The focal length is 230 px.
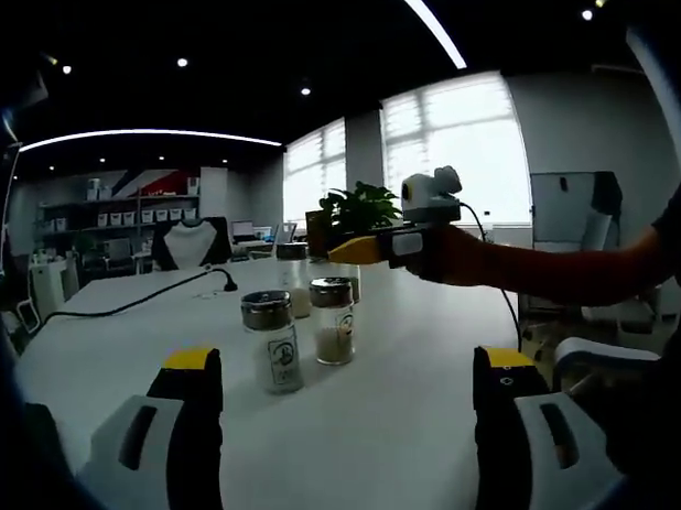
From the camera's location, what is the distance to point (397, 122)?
2.516 meters

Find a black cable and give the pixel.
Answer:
(118,311)

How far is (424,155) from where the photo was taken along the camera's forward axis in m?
2.336

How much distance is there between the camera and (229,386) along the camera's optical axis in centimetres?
17.8

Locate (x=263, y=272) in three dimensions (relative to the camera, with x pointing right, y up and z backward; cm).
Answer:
(-27.8, -6.4, -81.0)

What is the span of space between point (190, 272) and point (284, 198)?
3.694m

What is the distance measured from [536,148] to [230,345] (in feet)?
8.309

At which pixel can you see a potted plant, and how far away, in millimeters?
(357, 208), 1032 millimeters

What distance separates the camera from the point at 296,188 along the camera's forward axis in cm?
405.7

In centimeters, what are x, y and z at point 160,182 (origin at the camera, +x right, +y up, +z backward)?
(-383.5, 150.0, -363.0)

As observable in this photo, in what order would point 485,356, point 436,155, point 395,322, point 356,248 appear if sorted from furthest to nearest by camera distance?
point 436,155, point 395,322, point 356,248, point 485,356

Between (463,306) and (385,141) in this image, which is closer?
(463,306)

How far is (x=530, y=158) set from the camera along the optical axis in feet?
4.860

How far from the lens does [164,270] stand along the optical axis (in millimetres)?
933

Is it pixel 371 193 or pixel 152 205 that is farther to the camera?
pixel 152 205

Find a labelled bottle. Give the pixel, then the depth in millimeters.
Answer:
(270, 340), 168 millimeters

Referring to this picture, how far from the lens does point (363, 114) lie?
9.253 ft

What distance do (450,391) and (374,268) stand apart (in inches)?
26.73

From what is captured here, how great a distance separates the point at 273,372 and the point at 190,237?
1.162m

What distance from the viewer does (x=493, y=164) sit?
180.7 centimetres
